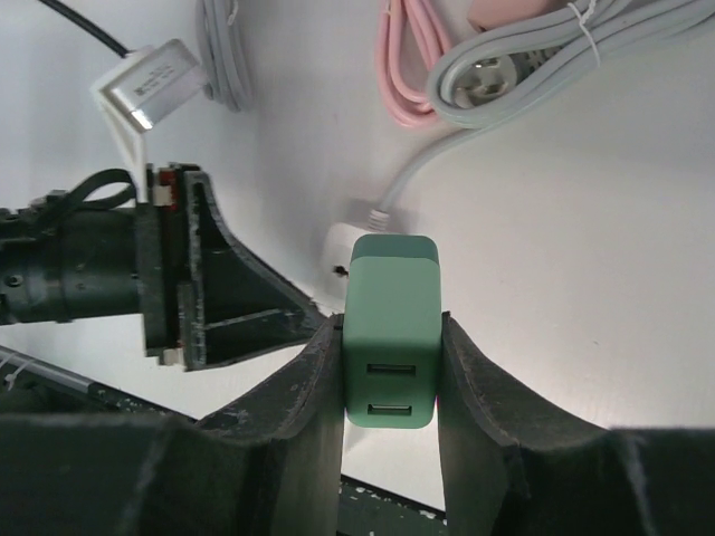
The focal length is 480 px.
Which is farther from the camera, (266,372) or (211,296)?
(266,372)

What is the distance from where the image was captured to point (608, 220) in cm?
26.7

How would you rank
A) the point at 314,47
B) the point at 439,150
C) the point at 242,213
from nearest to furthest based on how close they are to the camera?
the point at 439,150
the point at 314,47
the point at 242,213

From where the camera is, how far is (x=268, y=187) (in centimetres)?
37.0

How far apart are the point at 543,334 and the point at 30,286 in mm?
272

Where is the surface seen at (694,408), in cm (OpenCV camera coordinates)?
(19.0, 7.9, 25.4)

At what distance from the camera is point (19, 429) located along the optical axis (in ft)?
0.117

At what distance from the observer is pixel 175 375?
0.426 meters

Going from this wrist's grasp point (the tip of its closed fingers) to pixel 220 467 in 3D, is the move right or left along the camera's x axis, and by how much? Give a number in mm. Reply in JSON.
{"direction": "left", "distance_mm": 23}

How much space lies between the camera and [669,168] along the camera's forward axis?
0.252 meters

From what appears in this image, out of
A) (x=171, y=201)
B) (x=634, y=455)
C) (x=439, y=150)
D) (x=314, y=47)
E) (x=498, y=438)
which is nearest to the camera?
(x=634, y=455)

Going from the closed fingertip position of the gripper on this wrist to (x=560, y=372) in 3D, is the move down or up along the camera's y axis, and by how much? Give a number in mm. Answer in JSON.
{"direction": "down", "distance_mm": 47}

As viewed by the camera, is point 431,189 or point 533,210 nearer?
point 533,210

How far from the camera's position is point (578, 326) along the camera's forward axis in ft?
0.915

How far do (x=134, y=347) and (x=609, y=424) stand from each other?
0.388 meters

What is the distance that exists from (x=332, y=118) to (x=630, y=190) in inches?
7.88

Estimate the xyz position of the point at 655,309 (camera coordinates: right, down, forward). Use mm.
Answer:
(170, 24, 260)

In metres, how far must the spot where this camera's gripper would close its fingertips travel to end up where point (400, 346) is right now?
0.028

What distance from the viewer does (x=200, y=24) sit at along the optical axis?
0.342 meters

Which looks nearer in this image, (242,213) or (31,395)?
(242,213)

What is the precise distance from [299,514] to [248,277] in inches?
8.18

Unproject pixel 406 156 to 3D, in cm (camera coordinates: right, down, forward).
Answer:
(3.3, -7.4, 32.0)

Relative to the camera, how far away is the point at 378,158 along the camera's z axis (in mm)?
329

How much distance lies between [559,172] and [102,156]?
0.386 m

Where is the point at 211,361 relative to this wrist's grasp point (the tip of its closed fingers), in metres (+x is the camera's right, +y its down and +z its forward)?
(-0.087, 0.032, 0.109)

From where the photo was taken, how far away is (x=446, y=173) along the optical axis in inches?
12.15

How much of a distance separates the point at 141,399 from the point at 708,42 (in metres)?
0.495
